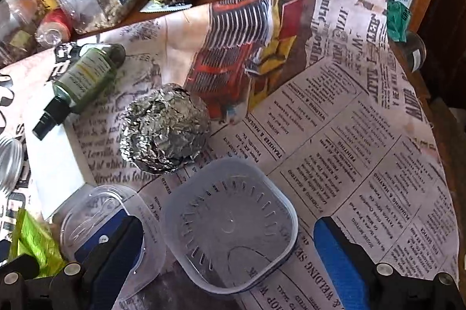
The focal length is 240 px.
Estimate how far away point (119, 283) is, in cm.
8.0
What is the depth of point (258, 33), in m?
0.203
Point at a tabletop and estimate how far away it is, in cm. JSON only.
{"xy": [369, 149], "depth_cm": 14.6}
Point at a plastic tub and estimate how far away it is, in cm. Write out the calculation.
Location: (229, 230)
Edge pixels: (180, 265), (277, 187)
Size in pixels = √((277 − 180)² + (265 − 187)²) = 124 px
True size ≈ 7.6 cm
Depth = focal length × true size ÷ size in pixels = 240 × 7.6 ÷ 124 = 14.7 cm
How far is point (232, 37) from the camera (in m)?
0.205
